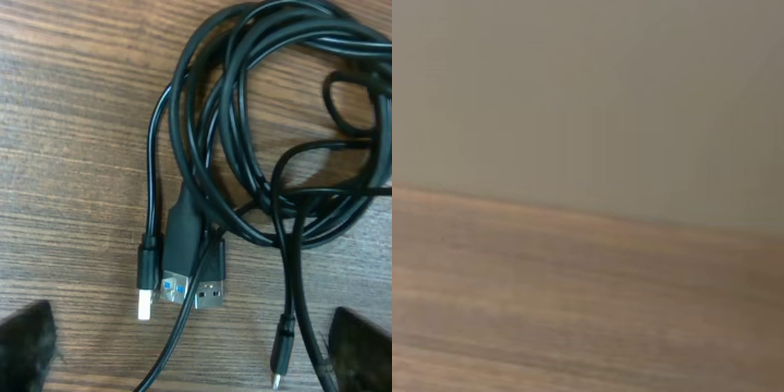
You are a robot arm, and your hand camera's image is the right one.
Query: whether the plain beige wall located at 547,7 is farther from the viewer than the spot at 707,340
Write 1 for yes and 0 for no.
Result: 1
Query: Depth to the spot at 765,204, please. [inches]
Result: Roughly 24.8 inches.
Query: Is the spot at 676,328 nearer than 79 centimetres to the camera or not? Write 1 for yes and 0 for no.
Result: 1
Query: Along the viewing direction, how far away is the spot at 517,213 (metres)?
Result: The depth is 0.615 metres.
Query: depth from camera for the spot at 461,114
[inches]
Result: It's roughly 24.1 inches from the lens.
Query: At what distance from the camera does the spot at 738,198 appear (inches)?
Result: Looks like 24.8 inches.
